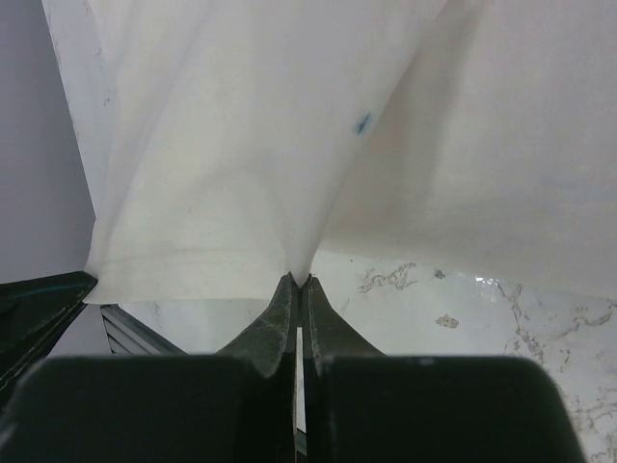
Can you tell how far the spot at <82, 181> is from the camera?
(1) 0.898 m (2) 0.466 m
(2)

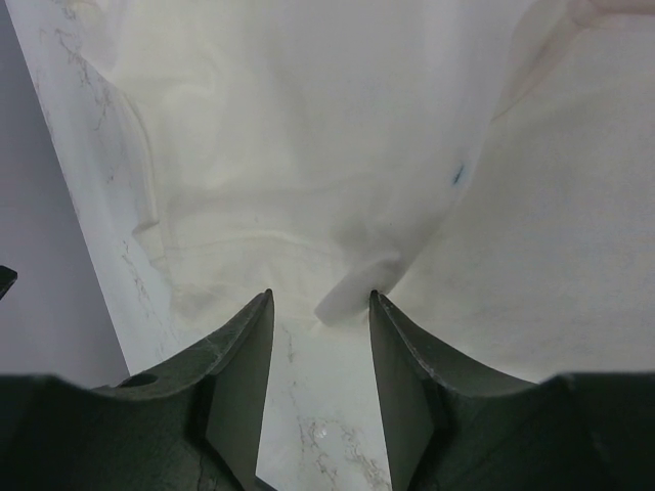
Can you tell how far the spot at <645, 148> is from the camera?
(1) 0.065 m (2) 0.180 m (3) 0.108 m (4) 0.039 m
(3)

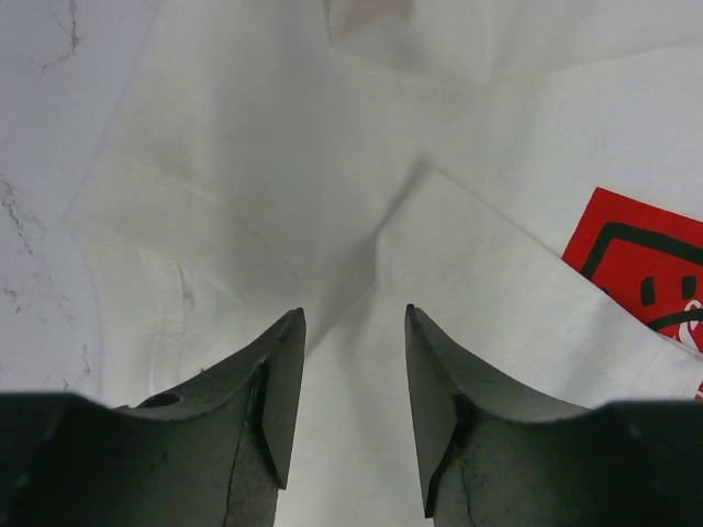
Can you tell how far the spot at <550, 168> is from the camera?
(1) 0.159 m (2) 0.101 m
(1)

